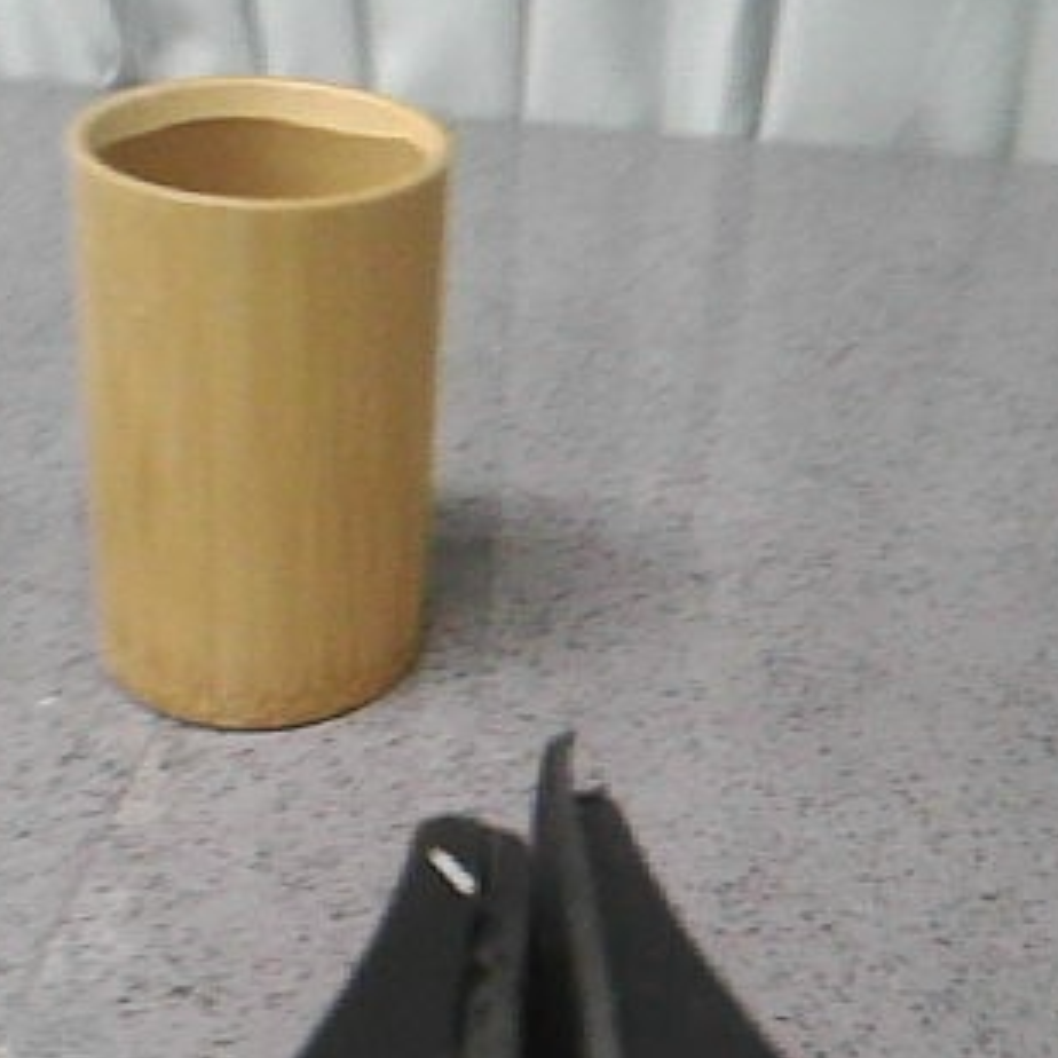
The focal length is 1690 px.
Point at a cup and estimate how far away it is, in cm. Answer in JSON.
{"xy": [252, 214], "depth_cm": 32.8}
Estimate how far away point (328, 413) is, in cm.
35.5
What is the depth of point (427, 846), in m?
0.11
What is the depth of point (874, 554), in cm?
47.0
